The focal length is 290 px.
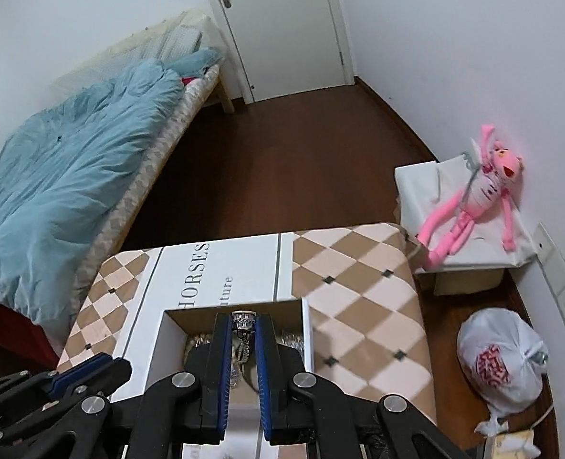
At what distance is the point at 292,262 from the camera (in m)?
0.443

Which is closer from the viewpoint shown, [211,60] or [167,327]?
[167,327]

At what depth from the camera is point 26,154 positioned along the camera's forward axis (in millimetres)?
1248

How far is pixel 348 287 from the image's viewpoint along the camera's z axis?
1.285 feet

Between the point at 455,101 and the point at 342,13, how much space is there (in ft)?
4.961

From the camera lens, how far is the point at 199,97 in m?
1.428

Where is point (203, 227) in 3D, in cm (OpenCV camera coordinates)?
(-34.7, -0.9, 126.2)

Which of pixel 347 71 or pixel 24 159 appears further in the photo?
pixel 347 71

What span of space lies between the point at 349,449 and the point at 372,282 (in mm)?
357

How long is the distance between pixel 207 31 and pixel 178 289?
79.23 inches

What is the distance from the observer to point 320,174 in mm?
1375

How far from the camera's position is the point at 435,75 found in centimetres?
91.9

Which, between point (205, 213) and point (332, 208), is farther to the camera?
point (205, 213)

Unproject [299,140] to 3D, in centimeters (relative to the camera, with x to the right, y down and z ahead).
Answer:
(10.7, -51.9, 166.1)

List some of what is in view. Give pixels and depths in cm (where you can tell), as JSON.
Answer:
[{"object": "plastic bag", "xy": [503, 361]}, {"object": "box", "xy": [306, 328], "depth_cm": 28.3}, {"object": "clasp", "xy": [243, 319]}]

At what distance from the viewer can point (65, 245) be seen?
0.490 metres

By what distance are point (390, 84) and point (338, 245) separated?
1.451 m

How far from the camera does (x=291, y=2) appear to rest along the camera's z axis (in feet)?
5.600
